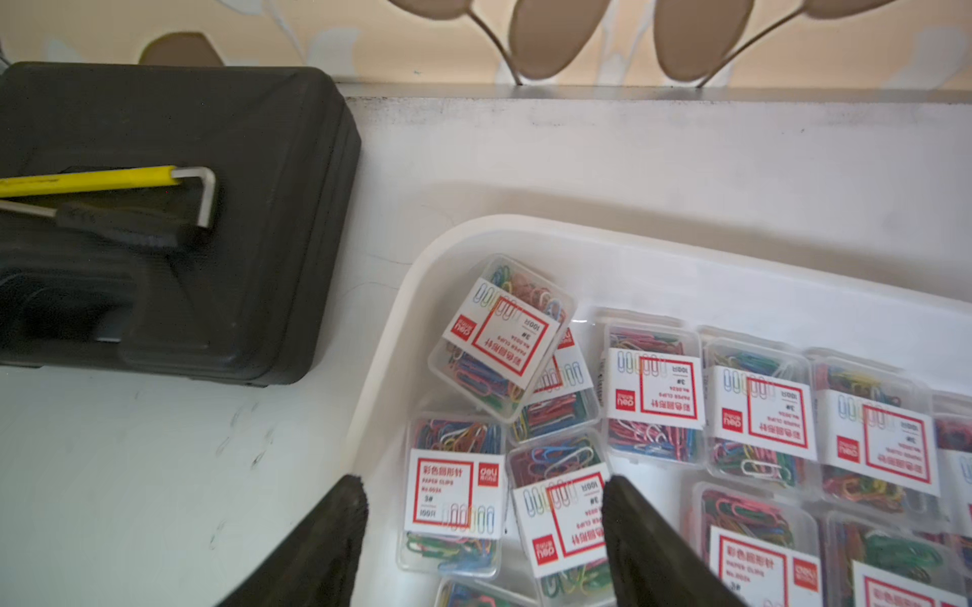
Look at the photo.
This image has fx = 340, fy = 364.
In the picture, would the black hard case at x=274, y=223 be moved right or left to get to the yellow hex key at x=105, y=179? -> Left.
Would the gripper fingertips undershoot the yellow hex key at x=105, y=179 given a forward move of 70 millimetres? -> Yep.
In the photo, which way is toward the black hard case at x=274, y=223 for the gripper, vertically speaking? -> Up.
